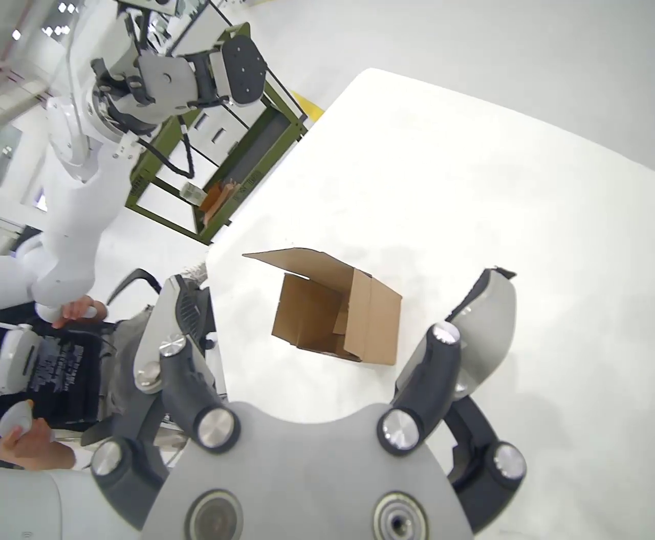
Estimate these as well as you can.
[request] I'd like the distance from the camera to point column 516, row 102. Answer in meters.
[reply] 0.80 metres.
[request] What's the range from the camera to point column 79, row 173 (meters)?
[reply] 0.28 metres.
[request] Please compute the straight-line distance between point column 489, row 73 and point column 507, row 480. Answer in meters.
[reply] 1.26 metres.
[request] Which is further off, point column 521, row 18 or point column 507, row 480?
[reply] Point column 521, row 18.
